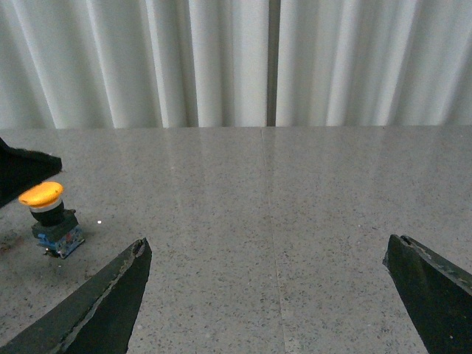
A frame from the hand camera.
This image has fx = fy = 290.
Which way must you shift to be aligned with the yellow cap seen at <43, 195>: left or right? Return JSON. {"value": "left"}
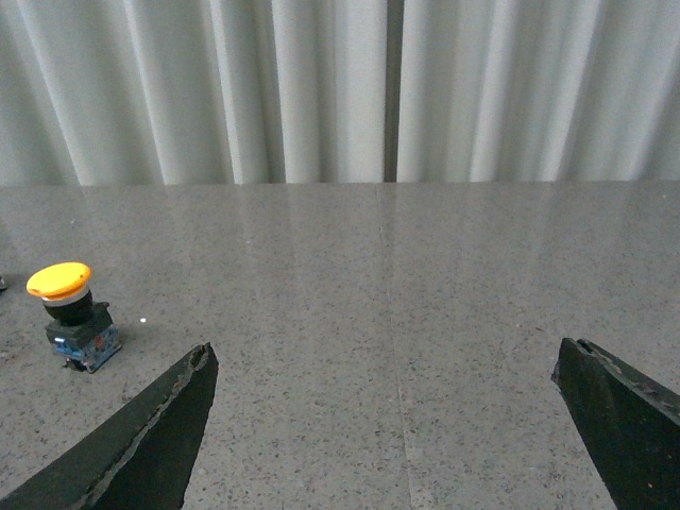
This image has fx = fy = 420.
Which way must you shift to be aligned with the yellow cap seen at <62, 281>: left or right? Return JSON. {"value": "left"}
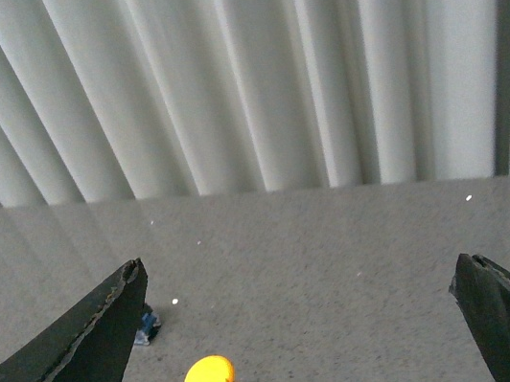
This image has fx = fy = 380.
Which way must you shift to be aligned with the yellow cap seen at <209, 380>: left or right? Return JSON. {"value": "left"}
